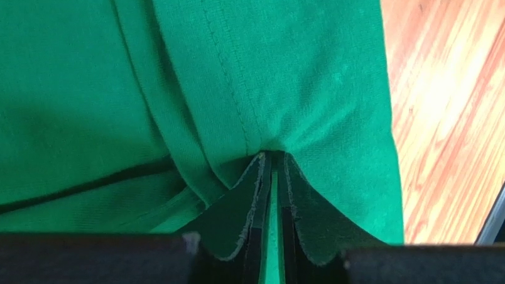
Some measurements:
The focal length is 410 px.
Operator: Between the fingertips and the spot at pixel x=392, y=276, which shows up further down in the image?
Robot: The spot at pixel x=392, y=276 is further down in the image.
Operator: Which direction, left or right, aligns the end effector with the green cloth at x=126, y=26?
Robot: The green cloth at x=126, y=26? left.
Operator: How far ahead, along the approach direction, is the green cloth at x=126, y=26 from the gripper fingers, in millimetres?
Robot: That'd be 14 mm.
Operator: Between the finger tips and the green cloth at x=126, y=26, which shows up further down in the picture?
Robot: In the picture, the finger tips appear further down.
